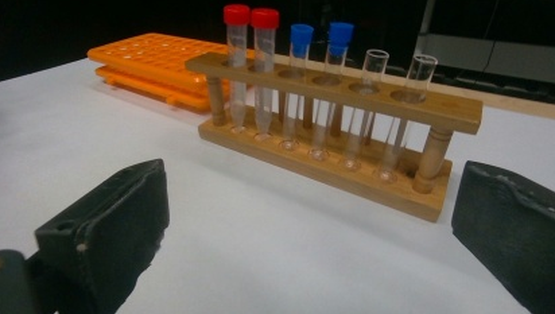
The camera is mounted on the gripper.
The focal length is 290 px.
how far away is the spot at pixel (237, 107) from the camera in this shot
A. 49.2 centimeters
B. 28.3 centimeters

B

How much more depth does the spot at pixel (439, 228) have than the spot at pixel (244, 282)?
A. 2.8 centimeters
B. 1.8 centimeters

A

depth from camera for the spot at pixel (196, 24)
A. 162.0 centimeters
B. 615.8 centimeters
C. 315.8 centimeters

A

